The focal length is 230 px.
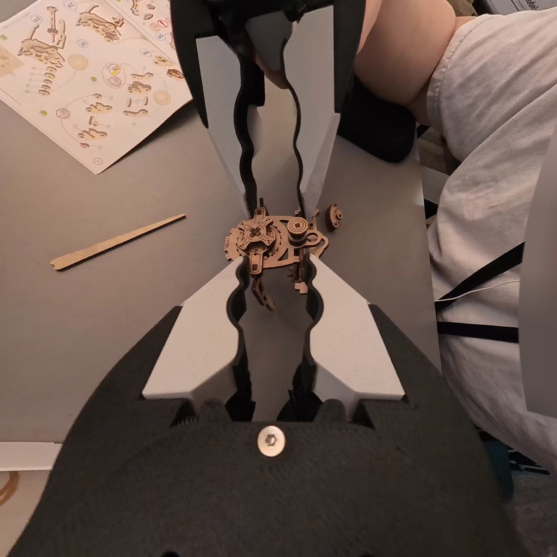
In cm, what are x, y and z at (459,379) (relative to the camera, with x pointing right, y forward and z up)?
(21.5, 27.7, -11.9)

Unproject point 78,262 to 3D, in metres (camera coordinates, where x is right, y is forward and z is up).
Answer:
(-0.156, 0.182, 0.013)

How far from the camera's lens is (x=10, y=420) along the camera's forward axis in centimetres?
15.0

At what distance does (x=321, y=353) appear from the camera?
0.07 m

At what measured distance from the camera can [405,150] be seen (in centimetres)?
32.8

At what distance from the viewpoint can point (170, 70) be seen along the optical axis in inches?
9.34

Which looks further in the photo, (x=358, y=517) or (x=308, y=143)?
(x=308, y=143)

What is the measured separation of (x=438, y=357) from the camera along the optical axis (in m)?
0.28

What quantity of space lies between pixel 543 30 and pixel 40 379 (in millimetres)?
502

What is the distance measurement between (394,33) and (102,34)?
29.9cm

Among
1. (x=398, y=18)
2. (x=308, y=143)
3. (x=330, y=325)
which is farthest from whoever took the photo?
(x=398, y=18)

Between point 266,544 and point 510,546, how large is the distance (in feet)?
0.14

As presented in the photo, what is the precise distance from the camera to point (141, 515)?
0.134 feet

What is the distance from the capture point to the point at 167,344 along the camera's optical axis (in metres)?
0.08

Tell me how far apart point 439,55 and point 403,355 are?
387 mm

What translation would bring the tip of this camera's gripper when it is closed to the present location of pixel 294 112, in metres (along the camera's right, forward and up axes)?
(0.020, 0.142, 0.195)

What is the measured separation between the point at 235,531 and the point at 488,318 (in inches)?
12.29

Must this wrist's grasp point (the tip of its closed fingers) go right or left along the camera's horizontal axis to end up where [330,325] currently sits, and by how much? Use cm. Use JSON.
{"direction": "right", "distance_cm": 2.0}

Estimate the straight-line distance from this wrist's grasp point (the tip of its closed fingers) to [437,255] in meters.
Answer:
0.27

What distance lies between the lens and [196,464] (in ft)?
0.15

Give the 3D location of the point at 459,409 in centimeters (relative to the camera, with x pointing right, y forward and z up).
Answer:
(4.6, 5.9, -3.3)

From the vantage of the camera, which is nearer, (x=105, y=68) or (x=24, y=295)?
(x=24, y=295)

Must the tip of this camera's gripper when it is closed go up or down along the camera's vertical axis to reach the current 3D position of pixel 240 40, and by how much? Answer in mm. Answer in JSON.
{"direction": "up", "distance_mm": 123}

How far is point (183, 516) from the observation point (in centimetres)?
4.1

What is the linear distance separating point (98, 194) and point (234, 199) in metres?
0.12

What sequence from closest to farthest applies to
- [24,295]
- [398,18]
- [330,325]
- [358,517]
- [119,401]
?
[358,517]
[119,401]
[330,325]
[24,295]
[398,18]

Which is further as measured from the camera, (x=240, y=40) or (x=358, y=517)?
(x=240, y=40)
